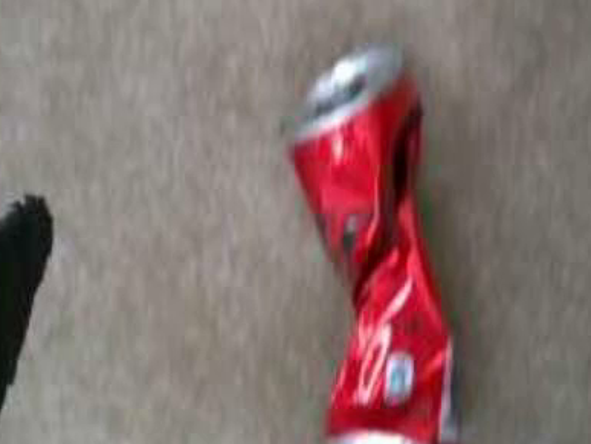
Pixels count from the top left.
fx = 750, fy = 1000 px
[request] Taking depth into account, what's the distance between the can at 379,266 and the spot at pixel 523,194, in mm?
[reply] It's about 70 millimetres.
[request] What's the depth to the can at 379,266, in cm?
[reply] Maybe 28.9 centimetres.
